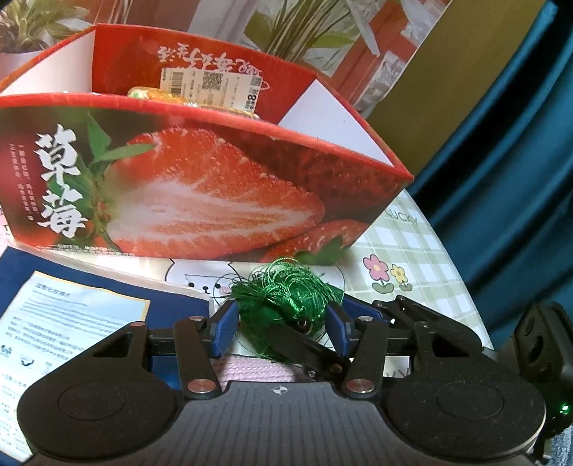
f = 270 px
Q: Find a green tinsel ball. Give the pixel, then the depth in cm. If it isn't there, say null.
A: x=286, y=302, 15.7cm
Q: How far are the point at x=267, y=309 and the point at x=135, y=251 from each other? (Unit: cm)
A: Straight-line distance, the point at x=267, y=309 to the point at x=135, y=251: 11.0cm.
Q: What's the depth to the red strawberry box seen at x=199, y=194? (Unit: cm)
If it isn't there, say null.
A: The range from the camera to the red strawberry box seen at x=199, y=194 is 15.6cm.
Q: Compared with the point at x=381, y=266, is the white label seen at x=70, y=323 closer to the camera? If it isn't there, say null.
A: yes
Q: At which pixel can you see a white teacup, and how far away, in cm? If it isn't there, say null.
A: null
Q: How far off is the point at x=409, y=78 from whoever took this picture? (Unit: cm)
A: Along the camera's viewing axis, the point at x=409, y=78 is 47.8cm out.
